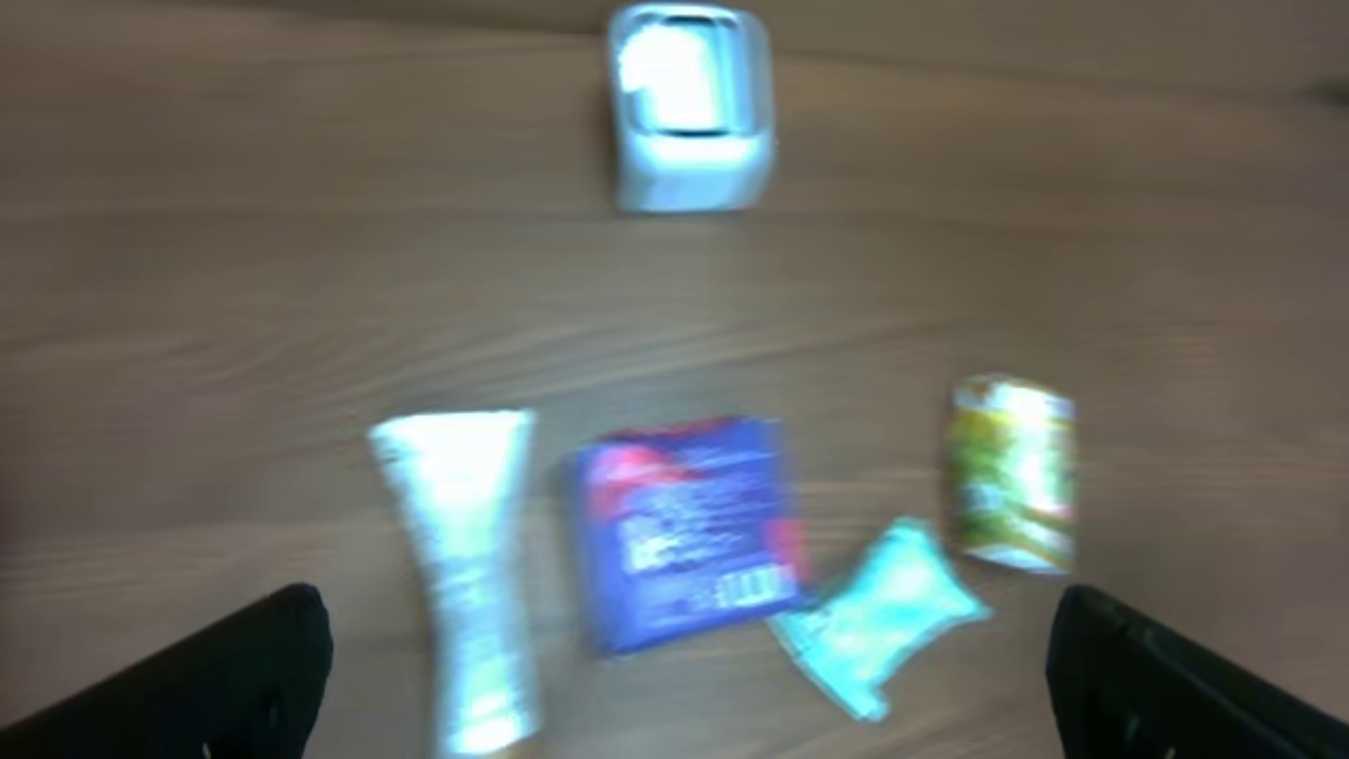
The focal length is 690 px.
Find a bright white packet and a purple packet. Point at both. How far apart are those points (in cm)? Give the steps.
Bright white packet: pixel (850, 639), depth ≈ 43.5 cm
Purple packet: pixel (686, 517), depth ≈ 39.9 cm
Difference in the image plane ≈ 13.5 cm
Depth difference = 43.5 − 39.9 = 3.6 cm
Distance = √(difference in the image plane² + depth difference²) = √(13.5² + 3.6²) = 14.0 cm
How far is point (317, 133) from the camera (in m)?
0.48
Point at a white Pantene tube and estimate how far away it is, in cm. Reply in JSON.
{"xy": [452, 454], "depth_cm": 40.1}
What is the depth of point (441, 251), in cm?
47.6
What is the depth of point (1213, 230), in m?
0.66
